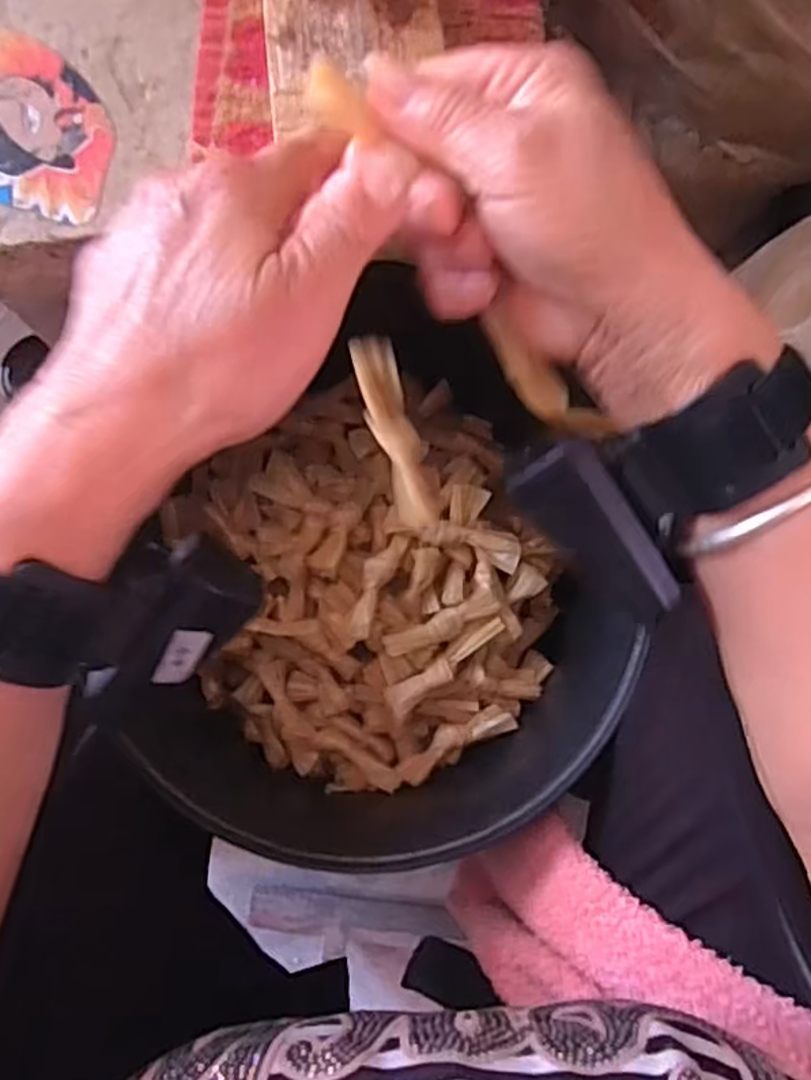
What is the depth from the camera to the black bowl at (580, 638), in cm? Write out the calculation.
Edge pixels: (479, 329), (208, 830)
Actual size across the view ≈ 37.4 cm
Apparent size = √((479 − 208)² + (830 − 329)²) = 570 px
Focal length ≈ 810 px
Depth = focal length × actual size ÷ apparent size = 810 × 37.4 ÷ 570 = 53.1 cm
